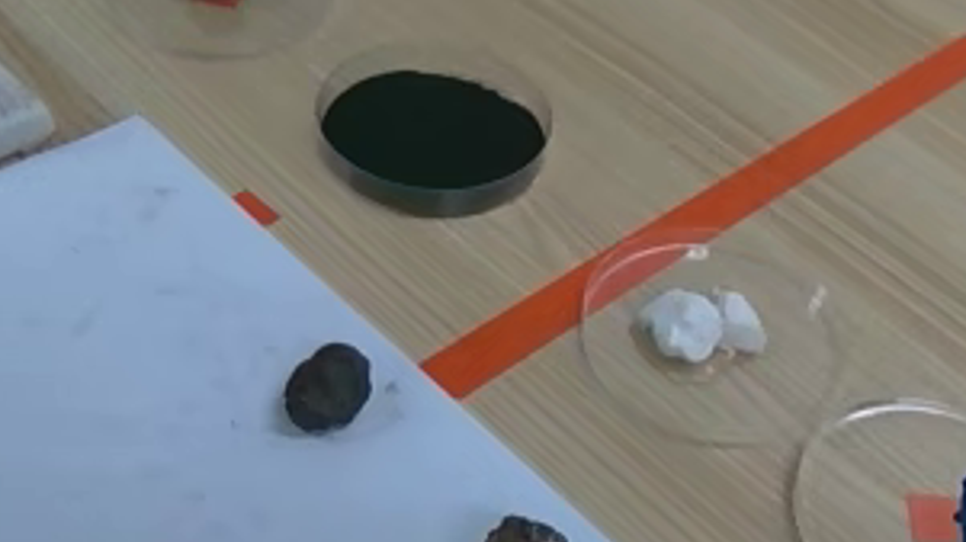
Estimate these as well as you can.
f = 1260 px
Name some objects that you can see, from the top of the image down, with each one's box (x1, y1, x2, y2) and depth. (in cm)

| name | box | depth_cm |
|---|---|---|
| clear petri dish | [315, 42, 552, 218] | 47.7 |
| clear petri dish | [581, 231, 841, 446] | 42.1 |
| dark brown rock | [282, 343, 372, 433] | 38.2 |

